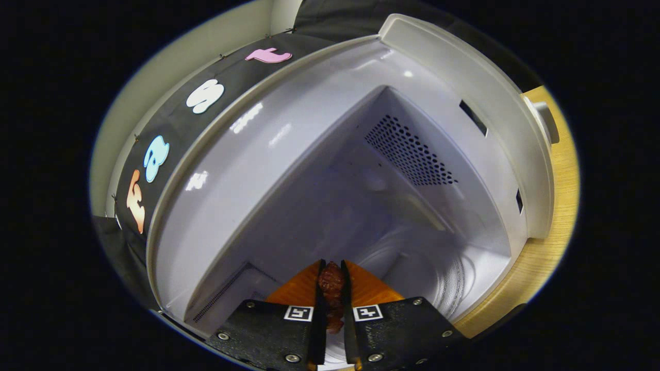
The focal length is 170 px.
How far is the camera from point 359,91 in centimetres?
4.9

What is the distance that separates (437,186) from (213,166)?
118 mm

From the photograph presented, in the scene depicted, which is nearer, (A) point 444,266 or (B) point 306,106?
(B) point 306,106

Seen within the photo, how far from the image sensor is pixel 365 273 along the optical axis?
104 millimetres

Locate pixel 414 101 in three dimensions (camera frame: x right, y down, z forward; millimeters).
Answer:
(33, -40, 51)

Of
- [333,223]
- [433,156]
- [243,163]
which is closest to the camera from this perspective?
[243,163]

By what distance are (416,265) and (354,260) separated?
119mm

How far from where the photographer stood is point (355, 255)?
263mm

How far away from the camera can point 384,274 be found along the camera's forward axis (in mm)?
200

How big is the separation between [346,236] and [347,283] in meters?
0.174

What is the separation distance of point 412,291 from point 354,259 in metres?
0.139

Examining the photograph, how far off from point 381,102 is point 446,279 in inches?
7.27

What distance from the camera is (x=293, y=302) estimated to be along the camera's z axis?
0.220 feet

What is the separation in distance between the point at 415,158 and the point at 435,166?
0.014 metres

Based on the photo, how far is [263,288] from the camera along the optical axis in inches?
9.54

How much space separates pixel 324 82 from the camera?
49mm

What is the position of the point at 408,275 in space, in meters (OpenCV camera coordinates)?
(0.096, 0.124, 0.163)

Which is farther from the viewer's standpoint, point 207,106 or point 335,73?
point 207,106

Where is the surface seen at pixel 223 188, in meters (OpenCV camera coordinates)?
(-0.035, 0.000, 0.044)

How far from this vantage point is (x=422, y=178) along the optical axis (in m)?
0.096

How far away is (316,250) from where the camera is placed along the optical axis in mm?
260

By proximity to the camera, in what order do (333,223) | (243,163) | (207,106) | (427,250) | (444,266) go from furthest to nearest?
(207,106) → (333,223) → (427,250) → (444,266) → (243,163)

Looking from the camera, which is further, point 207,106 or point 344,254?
point 207,106
